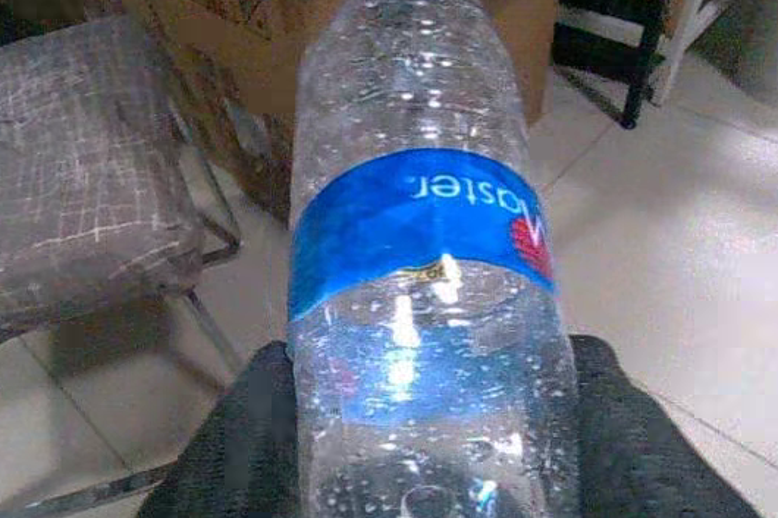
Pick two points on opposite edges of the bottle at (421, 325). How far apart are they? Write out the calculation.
Real size ≈ 3.8 cm
Edge pixels: (288, 327), (561, 323)
Size in the image = √((561 - 288)² + (327 - 323)²) = 273 px
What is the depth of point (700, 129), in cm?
95.7
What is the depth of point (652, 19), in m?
0.84
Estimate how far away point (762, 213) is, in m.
0.87
